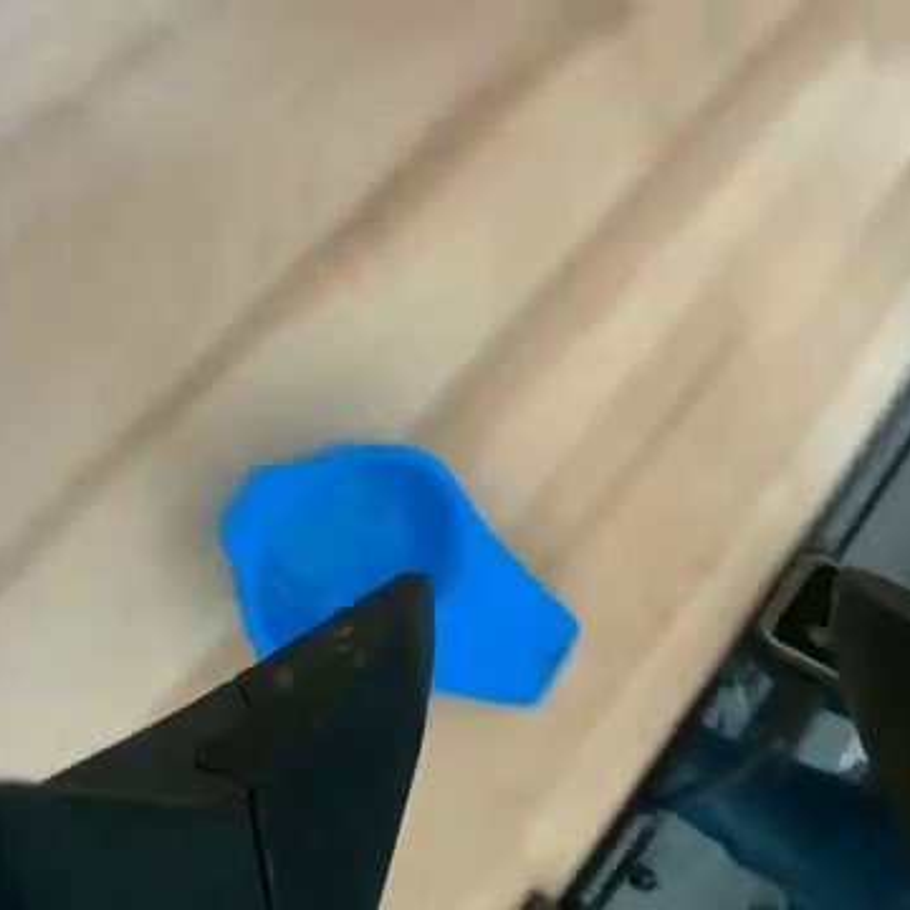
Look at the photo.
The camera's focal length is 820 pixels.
### If I wanted my jaws lined up with the top blue cup seen at (357, 516), how far would I slide sideways? Answer in inches. Answer in a sentence.
Taken left-right from the claw, the top blue cup seen at (357, 516) is located 2.1 in to the left.

### What forward distance along the approach axis separates the fingertips from the top blue cup seen at (357, 516)? Answer in inches. Answer in a sentence.
The along-axis distance from the fingertips to the top blue cup seen at (357, 516) works out to 2.5 in.

